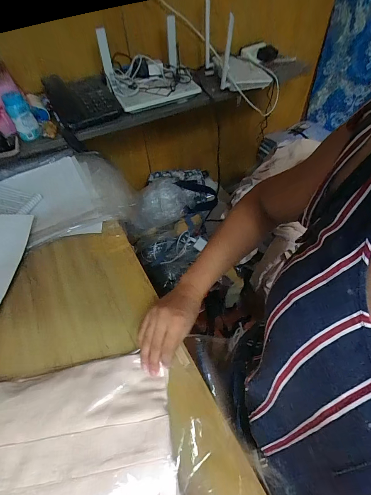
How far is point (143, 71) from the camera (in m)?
0.646
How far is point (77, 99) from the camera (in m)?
0.674
